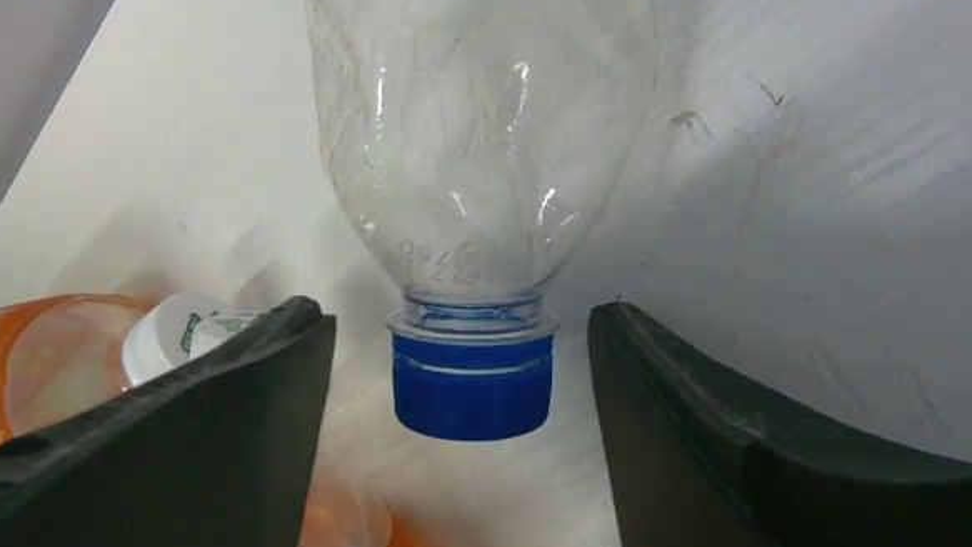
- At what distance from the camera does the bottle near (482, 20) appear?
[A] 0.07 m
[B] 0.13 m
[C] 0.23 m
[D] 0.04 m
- [B] 0.13 m
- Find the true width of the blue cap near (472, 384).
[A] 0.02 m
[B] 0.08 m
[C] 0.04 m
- [A] 0.02 m
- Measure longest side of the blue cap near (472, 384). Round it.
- 0.03 m.
